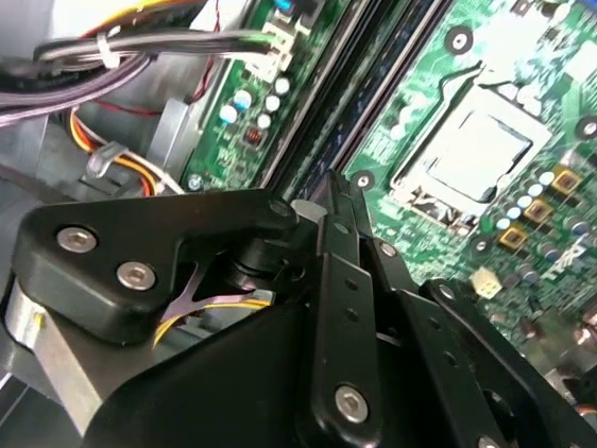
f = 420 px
Q1. Camera-to-surface at (x=415, y=34) range? Reply in plain English.
A1. That's 6.7 in.

Q2. From this vantage point, how far off is the ram at (x=365, y=70)? Reply in plain English.
A2. Its depth is about 7.1 in.

Q3. Could you estimate how far the surface at (x=441, y=295) is from the camera? Reply in plain English.
A3. It's roughly 4.5 in from the lens.

Q4. What's the front-to-back distance from the surface at (x=321, y=227) to the surface at (x=472, y=270), relative to the camera? Reply in plain English.
A4. 4.6 in behind.

